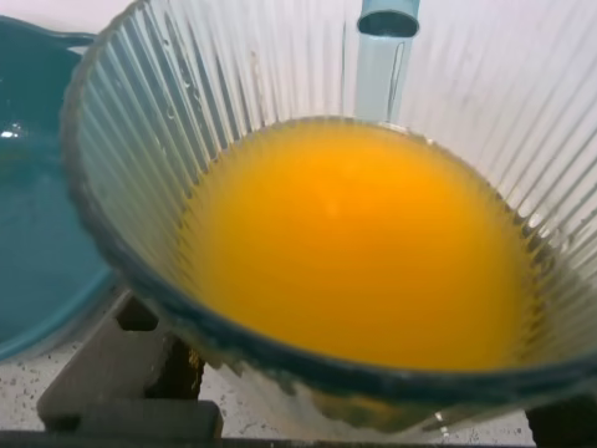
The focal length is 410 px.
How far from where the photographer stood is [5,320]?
9.44 inches

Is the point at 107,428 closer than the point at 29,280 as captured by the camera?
Yes

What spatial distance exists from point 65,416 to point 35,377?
0.654 feet

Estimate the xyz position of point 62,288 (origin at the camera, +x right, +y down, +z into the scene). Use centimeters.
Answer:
(-14.5, 4.0, 25.6)

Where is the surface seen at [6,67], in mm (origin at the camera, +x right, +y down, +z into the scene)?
(-197, -106, 283)

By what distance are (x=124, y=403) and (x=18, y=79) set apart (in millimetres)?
306

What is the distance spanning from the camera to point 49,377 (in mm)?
227

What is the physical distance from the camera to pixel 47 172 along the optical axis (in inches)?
11.88

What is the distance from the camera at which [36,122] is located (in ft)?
1.000

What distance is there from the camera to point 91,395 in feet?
0.223

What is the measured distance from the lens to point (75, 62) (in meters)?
0.278

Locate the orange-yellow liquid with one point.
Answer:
[353, 243]

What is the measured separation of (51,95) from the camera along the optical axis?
0.963 feet

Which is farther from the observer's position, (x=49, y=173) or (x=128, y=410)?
(x=49, y=173)

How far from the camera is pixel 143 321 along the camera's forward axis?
8.2 centimetres

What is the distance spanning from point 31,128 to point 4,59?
0.049 m

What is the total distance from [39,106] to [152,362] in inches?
11.65

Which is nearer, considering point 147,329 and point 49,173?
point 147,329
